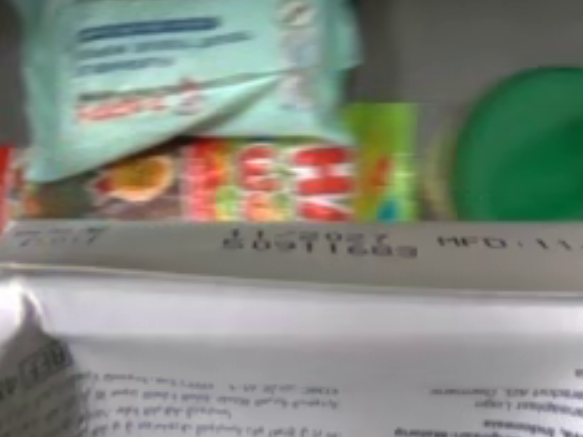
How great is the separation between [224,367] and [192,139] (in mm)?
231

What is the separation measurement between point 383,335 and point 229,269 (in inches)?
0.55

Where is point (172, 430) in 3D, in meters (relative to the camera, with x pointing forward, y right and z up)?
(0.075, -0.010, -0.019)

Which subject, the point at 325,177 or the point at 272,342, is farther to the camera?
the point at 325,177

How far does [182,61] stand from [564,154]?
131mm

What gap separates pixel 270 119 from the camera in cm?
28.3

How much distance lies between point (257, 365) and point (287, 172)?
0.741 ft

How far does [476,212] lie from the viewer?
0.784 feet

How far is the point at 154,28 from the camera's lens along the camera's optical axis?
0.285 metres

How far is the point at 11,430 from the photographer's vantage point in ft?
0.240

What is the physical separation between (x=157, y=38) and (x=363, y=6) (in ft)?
0.265

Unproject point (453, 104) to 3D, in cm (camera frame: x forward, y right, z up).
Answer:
(31.5, 6.4, 4.5)

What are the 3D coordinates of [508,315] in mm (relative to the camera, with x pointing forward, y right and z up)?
(66, 18, -8)

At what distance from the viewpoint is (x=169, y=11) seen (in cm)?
28.5

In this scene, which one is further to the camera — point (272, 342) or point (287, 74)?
point (287, 74)

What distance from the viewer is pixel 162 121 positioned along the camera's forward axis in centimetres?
28.3

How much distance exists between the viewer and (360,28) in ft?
1.027

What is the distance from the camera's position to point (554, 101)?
23.4 cm

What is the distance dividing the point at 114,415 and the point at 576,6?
0.284m

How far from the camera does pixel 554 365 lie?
6.7 cm
